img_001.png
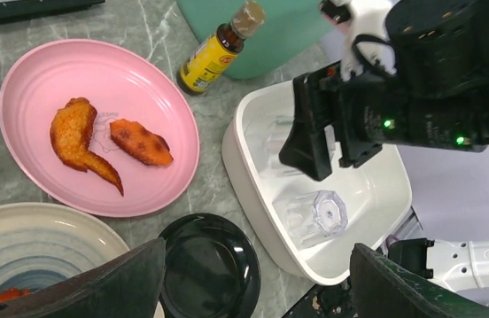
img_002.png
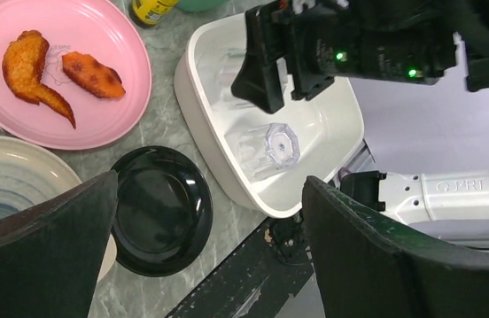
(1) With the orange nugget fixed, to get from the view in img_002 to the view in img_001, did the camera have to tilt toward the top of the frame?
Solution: yes
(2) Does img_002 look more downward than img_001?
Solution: yes
